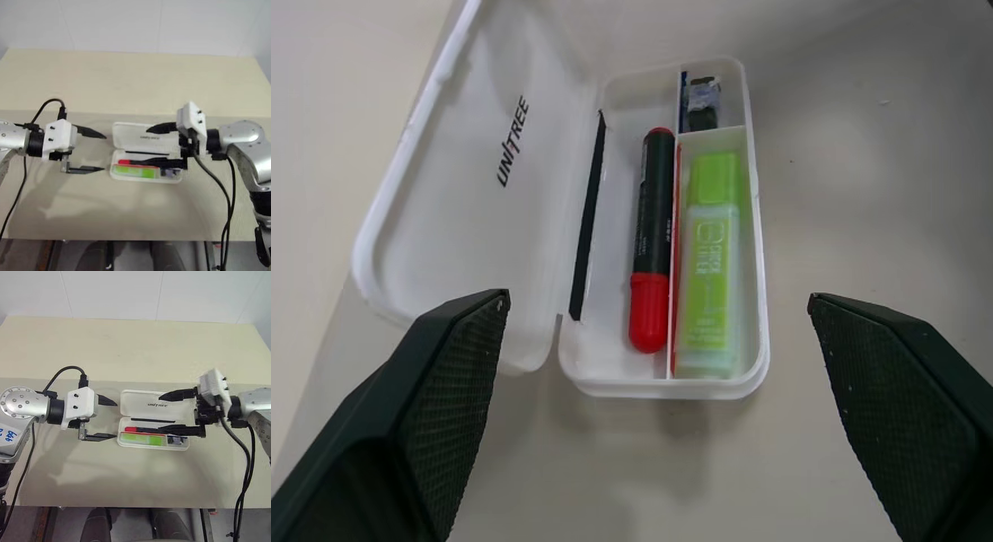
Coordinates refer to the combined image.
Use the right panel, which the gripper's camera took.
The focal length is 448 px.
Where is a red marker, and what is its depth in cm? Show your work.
Location: (652, 237)
Edges: (635, 239), (670, 241)
Apparent span = √((670 - 635)² + (241 - 239)²) = 35 px
Physical span ≈ 1.7 cm
Distance from the camera = focal length · physical span / apparent span = 448 · 1.7 / 35 = 21.8 cm
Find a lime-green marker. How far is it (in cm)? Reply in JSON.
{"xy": [710, 264], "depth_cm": 19.7}
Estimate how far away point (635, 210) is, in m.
0.244
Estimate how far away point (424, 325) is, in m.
0.074
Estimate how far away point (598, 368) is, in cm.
20.3
